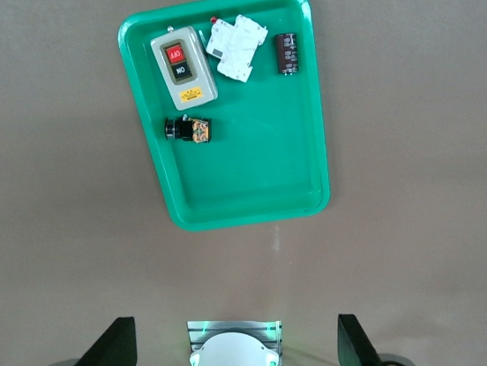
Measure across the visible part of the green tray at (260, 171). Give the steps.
Physical size ≈ 26.0 cm
Edges: (143, 127), (320, 95)
Size in the image = √((320 - 143)² + (127 - 95)²) = 180 px
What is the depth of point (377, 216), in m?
0.588
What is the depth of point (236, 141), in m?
0.538
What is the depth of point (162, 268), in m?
0.644
